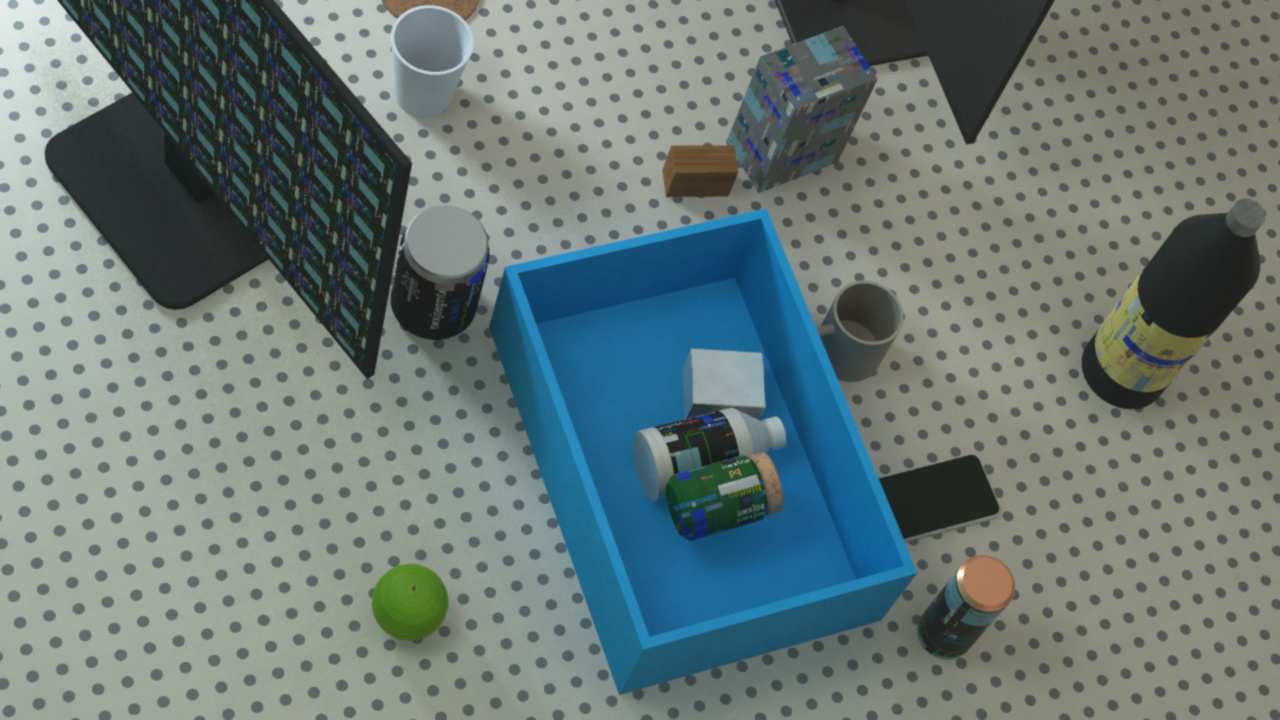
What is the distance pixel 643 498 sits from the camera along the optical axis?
2.21m

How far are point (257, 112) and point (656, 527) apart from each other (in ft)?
1.76

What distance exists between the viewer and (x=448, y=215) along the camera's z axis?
216.6cm

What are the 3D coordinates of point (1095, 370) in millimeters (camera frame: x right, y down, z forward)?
(446, 10, 2330)

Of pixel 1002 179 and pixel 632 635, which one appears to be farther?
pixel 1002 179

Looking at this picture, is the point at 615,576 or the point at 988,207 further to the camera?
the point at 988,207

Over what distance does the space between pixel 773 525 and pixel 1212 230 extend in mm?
480

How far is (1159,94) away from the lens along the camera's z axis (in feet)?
8.30

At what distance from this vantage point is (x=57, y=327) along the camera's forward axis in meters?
2.18

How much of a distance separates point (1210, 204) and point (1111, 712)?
22.96 inches

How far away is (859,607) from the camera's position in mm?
2130

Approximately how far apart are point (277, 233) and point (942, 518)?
676 mm

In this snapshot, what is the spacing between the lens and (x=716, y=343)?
2.29 meters

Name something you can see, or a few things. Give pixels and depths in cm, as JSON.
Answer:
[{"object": "monitor", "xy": [236, 162], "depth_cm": 207.8}, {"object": "box", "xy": [723, 382], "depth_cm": 222.8}]

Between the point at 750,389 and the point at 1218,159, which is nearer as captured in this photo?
the point at 750,389

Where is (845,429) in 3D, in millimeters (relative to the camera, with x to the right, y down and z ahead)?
(186, 63, 2150)

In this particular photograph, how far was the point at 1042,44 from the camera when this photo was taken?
2.53m

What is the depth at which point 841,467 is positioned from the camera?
218.0cm
